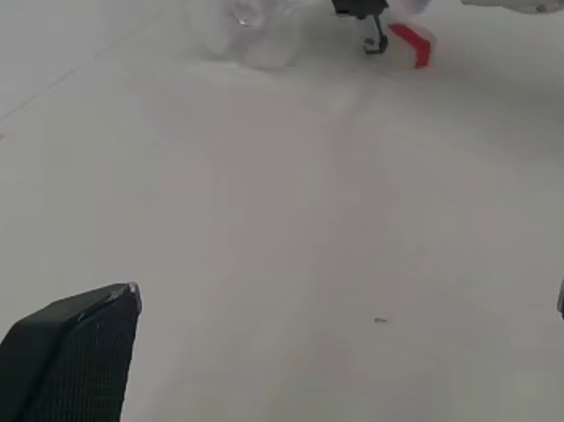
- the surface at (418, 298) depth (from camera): 26.0 cm
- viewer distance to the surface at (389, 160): 33.2 cm
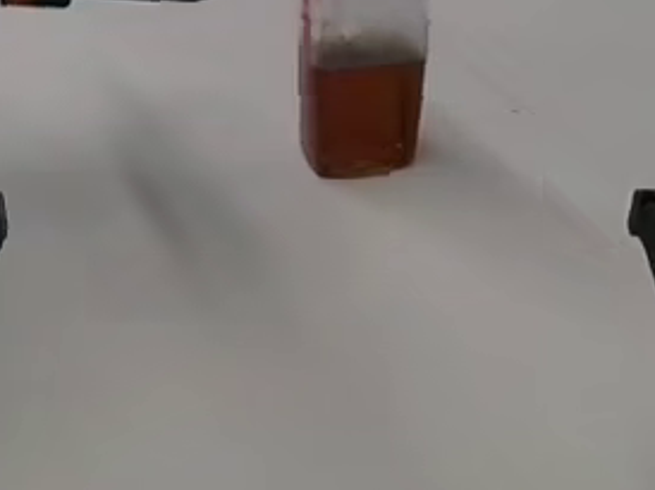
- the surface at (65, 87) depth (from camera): 51.7 cm
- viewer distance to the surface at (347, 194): 44.3 cm
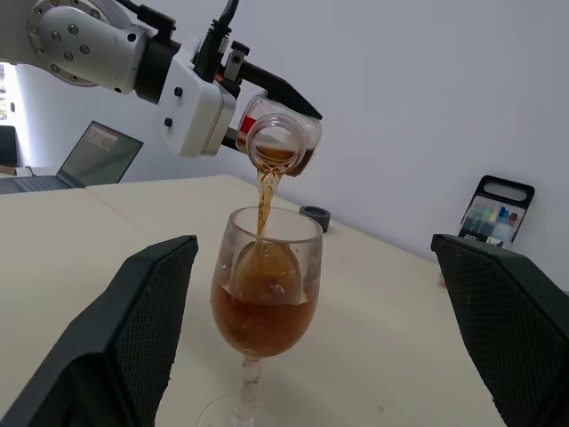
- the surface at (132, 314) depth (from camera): 6.3 cm
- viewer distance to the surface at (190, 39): 24.3 cm
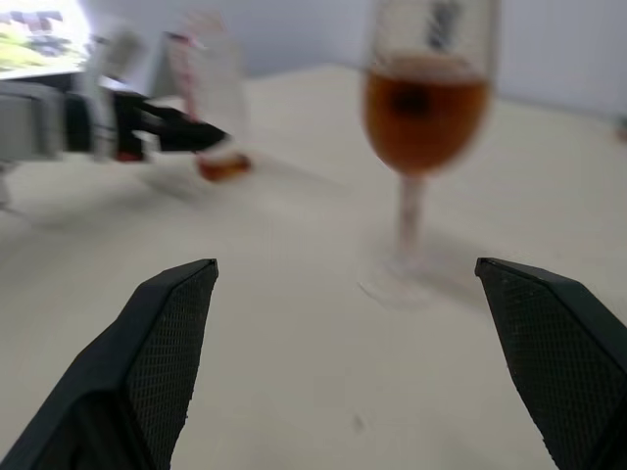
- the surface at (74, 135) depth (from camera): 33.5 cm
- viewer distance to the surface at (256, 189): 42.0 cm
